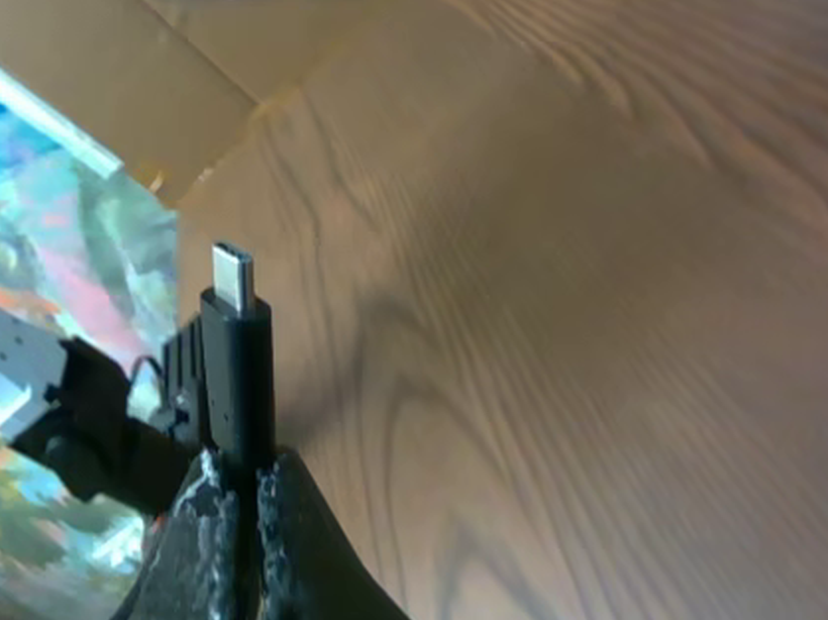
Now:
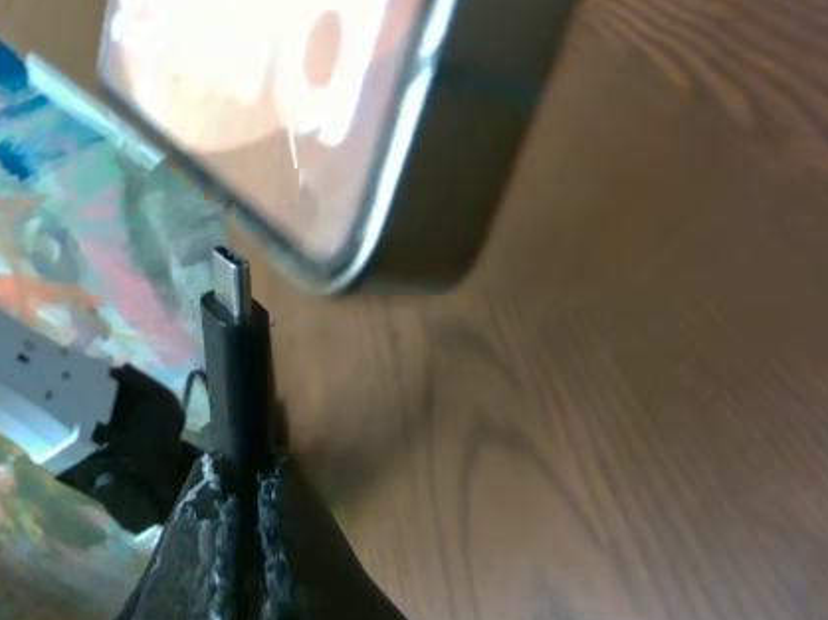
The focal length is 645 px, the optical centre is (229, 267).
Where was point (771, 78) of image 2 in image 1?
[645, 73]
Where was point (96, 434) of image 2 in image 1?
[47, 394]
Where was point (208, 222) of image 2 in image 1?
[163, 230]
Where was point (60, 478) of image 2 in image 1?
[12, 447]
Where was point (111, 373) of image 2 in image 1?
[61, 343]
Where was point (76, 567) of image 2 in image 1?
[33, 586]
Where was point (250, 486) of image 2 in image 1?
on the gripper
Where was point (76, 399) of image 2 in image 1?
[28, 362]
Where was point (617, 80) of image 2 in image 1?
[524, 80]
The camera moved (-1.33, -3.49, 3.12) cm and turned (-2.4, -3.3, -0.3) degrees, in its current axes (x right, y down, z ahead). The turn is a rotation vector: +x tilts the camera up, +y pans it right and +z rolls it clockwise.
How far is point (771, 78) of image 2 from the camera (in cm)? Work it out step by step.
Same point in image 1: (645, 73)
Lens distortion: small
With the camera's turn undone = (645, 73) rotated by (2.4, 3.3, 0.3) degrees = (707, 37)
Shift in x = 707 − 771 = -64 px
Pixels from centre = 707 − 229 = 478 px
Depth = (focal length × move right − pixels from centre × move ahead) / shift = (645 × (-1.33) − 478 × 3.12) / (-64) = (-857.85 − 1491.36) / (-64) = -2349.21 / (-64) = 36.7 cm
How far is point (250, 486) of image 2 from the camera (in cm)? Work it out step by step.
Same point in image 1: it moves with the camera, so can't triangulate
Depth ≈ 8.0 cm
